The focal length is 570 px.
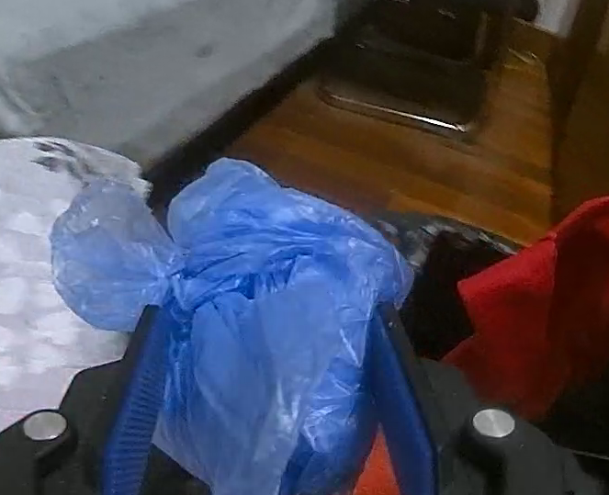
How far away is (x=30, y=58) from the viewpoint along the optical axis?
63.7cm

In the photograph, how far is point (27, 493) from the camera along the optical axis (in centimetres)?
6.4

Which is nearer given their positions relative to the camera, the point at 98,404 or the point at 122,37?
the point at 98,404

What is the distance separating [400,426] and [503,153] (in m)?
1.59

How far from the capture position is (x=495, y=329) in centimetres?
19.6

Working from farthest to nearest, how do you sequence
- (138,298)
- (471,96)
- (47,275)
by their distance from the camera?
(471,96), (47,275), (138,298)

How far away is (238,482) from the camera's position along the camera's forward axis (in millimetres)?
105

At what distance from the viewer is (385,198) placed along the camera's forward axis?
1.30 metres

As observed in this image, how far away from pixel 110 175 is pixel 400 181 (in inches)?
38.90

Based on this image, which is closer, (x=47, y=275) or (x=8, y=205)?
(x=47, y=275)

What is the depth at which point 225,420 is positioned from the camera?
10.9 cm

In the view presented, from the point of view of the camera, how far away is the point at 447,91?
173.5cm

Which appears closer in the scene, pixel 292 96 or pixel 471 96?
pixel 292 96

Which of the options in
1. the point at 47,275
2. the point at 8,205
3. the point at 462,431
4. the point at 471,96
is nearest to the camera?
the point at 462,431

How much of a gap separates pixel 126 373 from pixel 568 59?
2.03 meters

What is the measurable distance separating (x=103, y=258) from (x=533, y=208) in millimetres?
1385

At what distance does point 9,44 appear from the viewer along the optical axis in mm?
620

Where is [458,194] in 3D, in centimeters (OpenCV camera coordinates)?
(38.3, -12.5, 136.0)

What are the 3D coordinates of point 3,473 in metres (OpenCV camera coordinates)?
(-0.041, 0.033, 0.066)

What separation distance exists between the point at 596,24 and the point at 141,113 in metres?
1.31

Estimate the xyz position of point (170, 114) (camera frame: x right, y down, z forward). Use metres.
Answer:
(-0.243, -0.239, 0.980)

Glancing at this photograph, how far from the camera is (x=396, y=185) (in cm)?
134.2

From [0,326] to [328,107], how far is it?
1385mm
